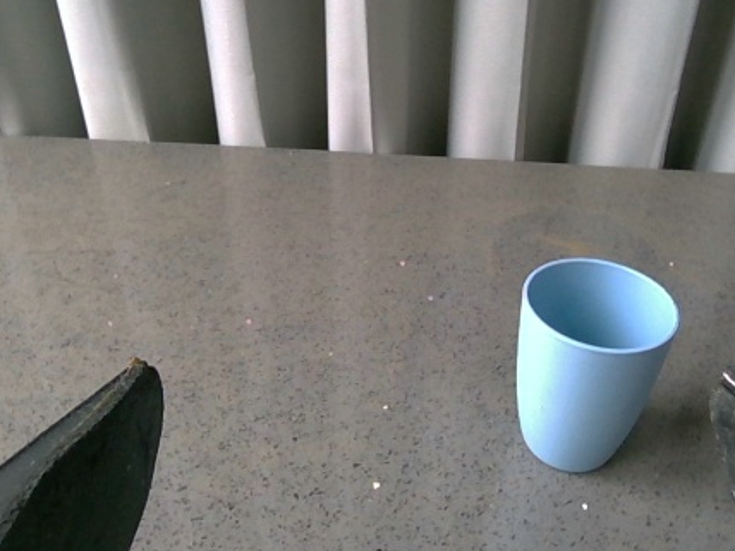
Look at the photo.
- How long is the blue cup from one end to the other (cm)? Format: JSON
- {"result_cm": 11.7}
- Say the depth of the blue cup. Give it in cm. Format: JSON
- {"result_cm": 32.4}
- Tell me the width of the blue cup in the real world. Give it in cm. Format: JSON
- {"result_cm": 7.0}
